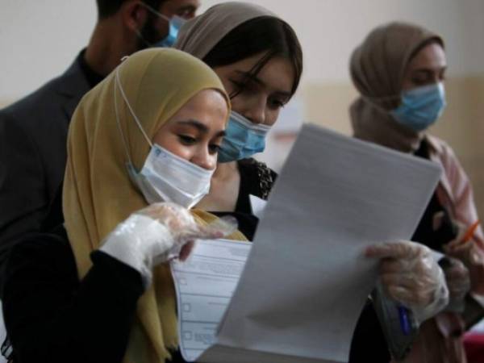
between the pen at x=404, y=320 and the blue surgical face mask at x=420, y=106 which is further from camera The blue surgical face mask.
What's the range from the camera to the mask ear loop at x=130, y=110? 2.06 meters.
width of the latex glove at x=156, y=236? 0.10 meters.
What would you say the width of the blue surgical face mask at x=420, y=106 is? 0.14 meters.
